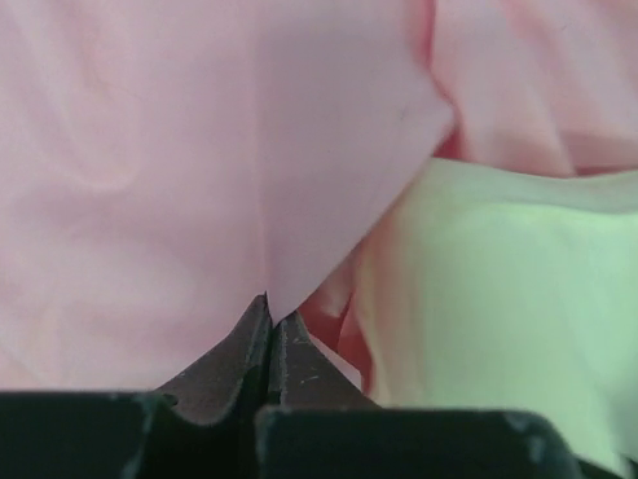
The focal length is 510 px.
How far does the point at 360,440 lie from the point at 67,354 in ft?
0.727

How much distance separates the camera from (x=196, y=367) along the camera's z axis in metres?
0.091

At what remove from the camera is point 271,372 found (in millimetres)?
94

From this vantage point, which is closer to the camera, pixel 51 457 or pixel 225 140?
pixel 51 457

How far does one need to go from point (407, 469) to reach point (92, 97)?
0.211 metres

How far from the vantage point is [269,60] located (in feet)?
0.674

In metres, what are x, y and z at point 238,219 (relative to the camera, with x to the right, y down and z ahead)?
(-0.035, -0.009, 0.219)

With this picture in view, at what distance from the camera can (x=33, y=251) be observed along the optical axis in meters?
0.209

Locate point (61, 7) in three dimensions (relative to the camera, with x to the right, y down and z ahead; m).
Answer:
(-0.102, -0.092, 0.197)

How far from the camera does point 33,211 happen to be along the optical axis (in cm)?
20.6

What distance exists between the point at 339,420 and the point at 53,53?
215 millimetres

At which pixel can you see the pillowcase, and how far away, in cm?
(144, 143), 20.7 cm

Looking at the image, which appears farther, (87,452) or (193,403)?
(193,403)

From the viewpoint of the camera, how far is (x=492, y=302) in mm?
195

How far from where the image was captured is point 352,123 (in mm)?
213

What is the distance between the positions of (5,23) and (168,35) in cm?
6.3

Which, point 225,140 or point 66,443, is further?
point 225,140

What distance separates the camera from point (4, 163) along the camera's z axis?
0.202 meters
